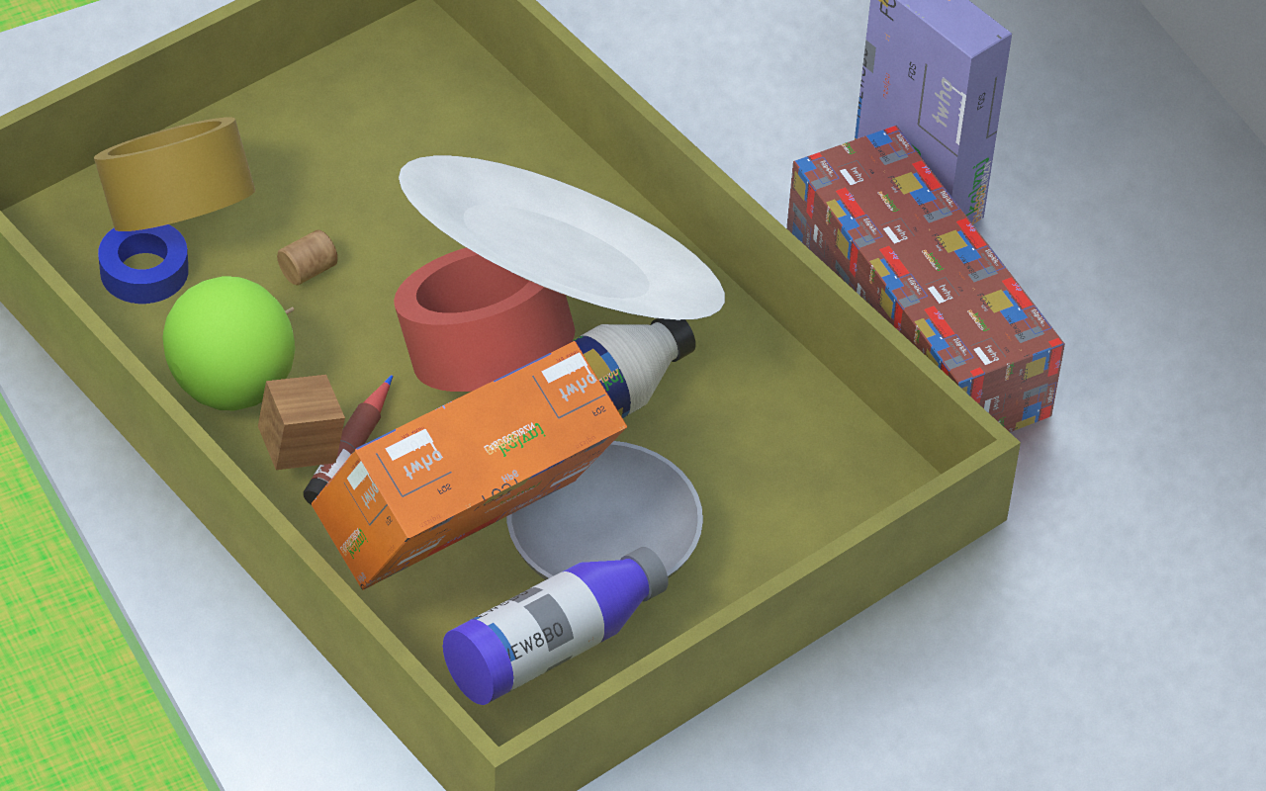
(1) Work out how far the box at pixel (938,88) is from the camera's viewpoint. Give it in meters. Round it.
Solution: 2.5
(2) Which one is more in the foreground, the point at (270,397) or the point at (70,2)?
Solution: point at (270,397)
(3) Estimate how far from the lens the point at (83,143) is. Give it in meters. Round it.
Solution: 2.6
